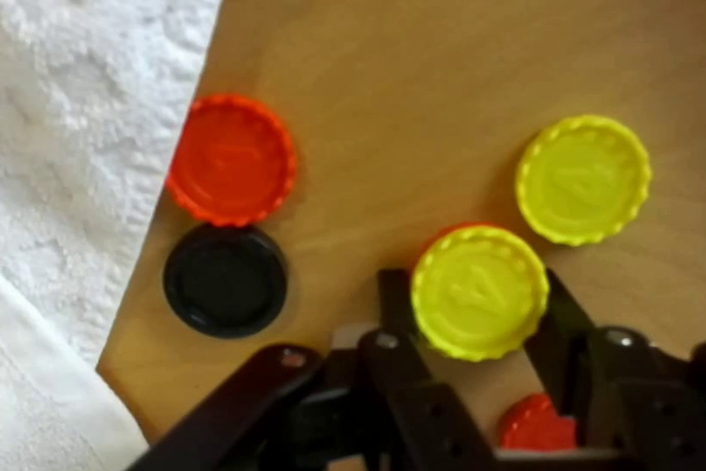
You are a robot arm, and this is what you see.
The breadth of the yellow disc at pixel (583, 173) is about 3.2cm.
